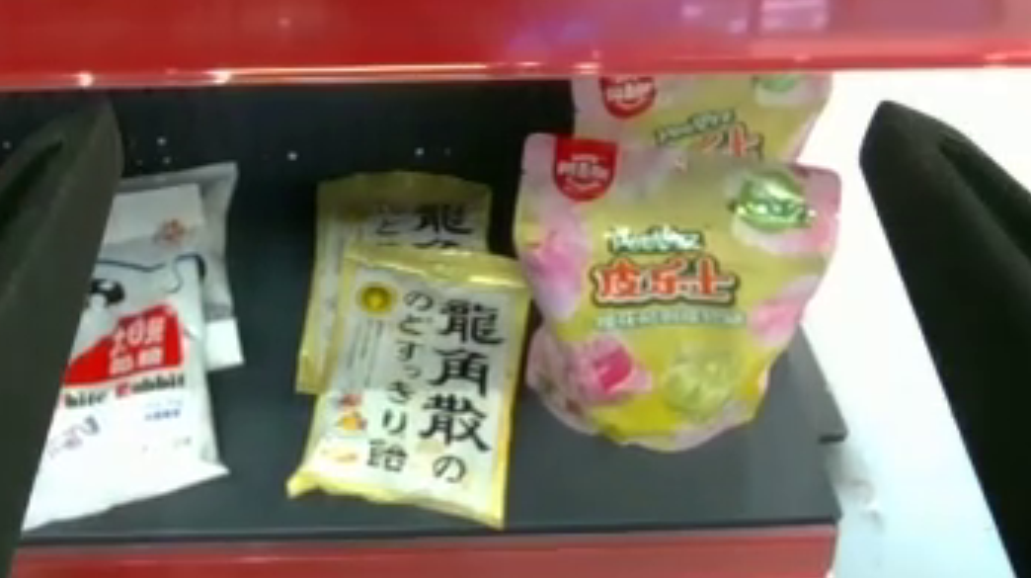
Question: What width must the gripper clear to close on the yellow packet? Round it.
Answer: 12 centimetres

Question: Which one is less deep in the scene, the yellow packet or the green-pink bag?
Answer: the green-pink bag

